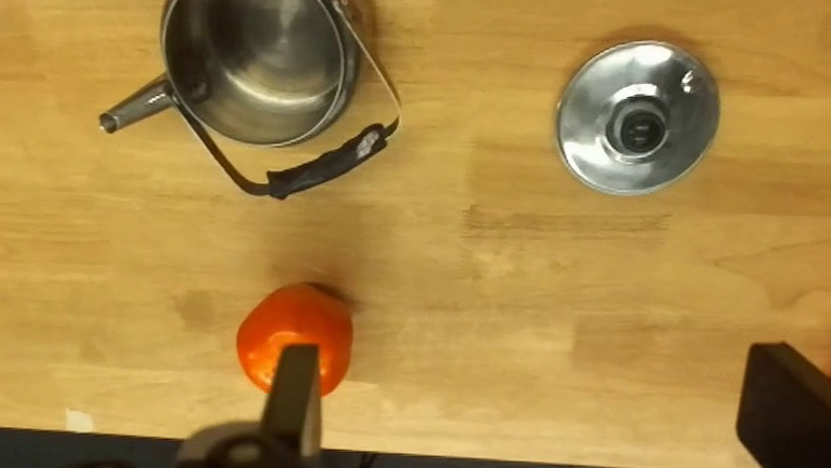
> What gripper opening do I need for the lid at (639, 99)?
Roughly 9.4cm.
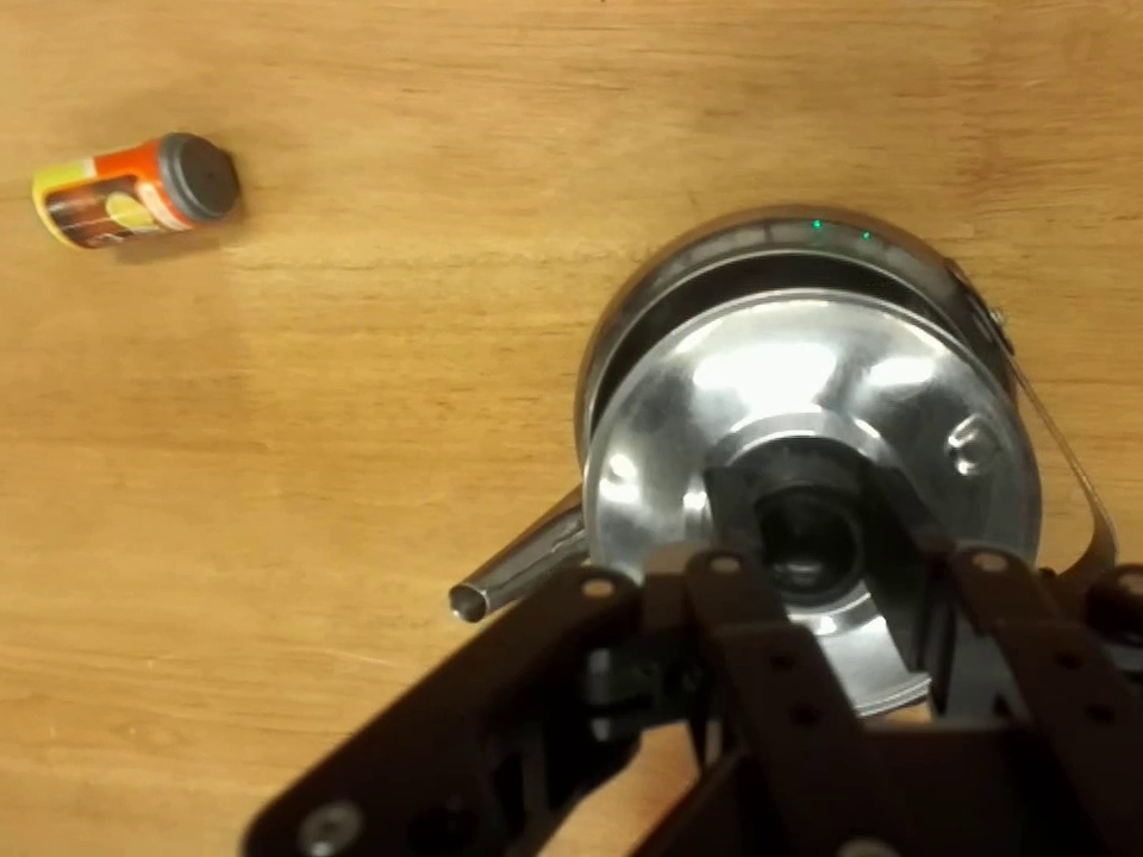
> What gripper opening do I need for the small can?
Roughly 2.5cm.
